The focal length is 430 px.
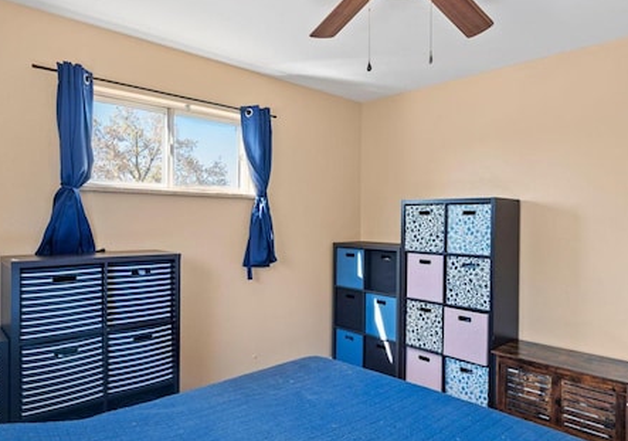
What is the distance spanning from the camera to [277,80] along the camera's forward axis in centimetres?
364

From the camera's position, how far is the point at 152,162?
10.1 feet

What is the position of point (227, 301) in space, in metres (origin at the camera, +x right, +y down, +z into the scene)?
(-0.63, 0.61, 3.32)

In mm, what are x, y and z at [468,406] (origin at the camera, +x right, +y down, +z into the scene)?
(599, 720, 1586)

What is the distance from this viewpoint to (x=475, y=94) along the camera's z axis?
3.31 m

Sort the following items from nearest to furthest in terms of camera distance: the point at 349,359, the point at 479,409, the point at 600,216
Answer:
the point at 479,409, the point at 600,216, the point at 349,359

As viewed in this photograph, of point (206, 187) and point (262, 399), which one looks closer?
point (262, 399)

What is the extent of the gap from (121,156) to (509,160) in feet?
8.74

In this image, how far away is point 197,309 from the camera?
3.17m

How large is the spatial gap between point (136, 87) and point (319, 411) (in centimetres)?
235

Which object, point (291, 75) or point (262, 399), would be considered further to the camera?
point (291, 75)

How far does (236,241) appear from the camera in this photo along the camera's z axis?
339 centimetres

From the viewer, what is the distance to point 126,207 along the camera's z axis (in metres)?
2.90

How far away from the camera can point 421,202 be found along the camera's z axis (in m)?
3.18

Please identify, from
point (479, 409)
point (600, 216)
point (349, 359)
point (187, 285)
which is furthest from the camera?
point (349, 359)

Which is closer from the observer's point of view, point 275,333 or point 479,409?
point 479,409

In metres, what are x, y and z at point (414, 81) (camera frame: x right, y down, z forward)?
(0.84, -1.14, 3.55)

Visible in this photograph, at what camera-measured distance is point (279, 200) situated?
11.9 feet

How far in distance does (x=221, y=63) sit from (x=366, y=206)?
1780 millimetres

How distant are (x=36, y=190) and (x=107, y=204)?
352 millimetres

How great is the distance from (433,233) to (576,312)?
3.59 ft

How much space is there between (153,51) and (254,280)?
173 centimetres

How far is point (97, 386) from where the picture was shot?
2420mm
